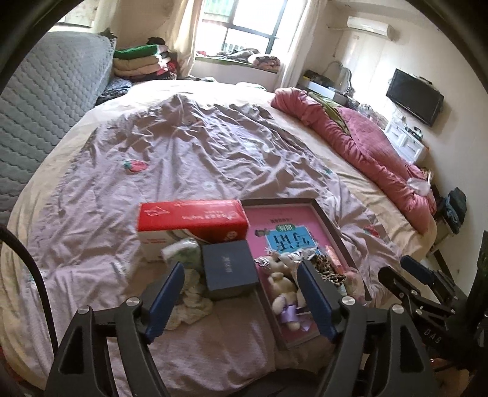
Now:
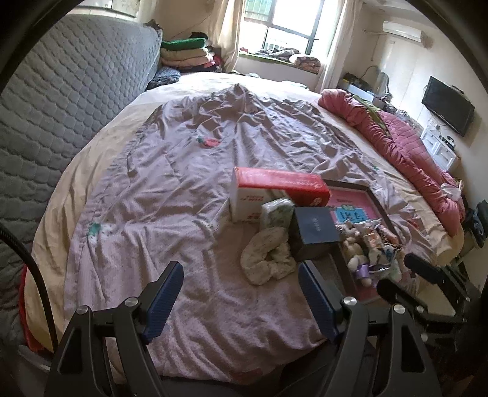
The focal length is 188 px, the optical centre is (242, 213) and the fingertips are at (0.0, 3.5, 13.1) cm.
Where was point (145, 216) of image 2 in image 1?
[72, 258]
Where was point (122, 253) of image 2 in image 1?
[56, 298]
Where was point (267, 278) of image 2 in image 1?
[176, 324]
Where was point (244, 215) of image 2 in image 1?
[154, 256]
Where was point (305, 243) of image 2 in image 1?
[211, 290]
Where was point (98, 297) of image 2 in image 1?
[44, 338]
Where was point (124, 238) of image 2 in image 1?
[56, 284]
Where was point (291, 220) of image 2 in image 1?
[200, 260]
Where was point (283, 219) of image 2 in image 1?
[190, 261]
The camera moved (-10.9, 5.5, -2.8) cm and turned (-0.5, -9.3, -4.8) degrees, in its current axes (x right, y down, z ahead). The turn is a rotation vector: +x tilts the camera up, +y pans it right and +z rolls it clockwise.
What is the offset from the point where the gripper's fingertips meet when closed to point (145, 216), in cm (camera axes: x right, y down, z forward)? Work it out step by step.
In image 1: (72, 258)
Lens distortion: too large to triangulate
Estimated depth ≈ 31.6 cm
Right of the camera ≈ -17.9 cm
Down from the camera ≈ 0.5 cm
Offset = (right, down, depth) − fingertips = (-17.9, 0.5, 31.6) − (0.0, 3.5, 13.1) = (-17.9, -3.0, 18.5) cm
Between the fingers? no
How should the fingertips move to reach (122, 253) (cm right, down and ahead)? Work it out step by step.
In image 1: (56, 298)
Lens distortion: too large to triangulate
Estimated depth ≈ 25.1 cm
Right of the camera ≈ -19.1 cm
Down from the camera ≈ 6.4 cm
Offset = (right, down, depth) − fingertips = (-19.1, 6.4, 25.1) − (0.0, 3.5, 13.1) = (-19.1, 2.9, 12.0) cm
Between the fingers? no
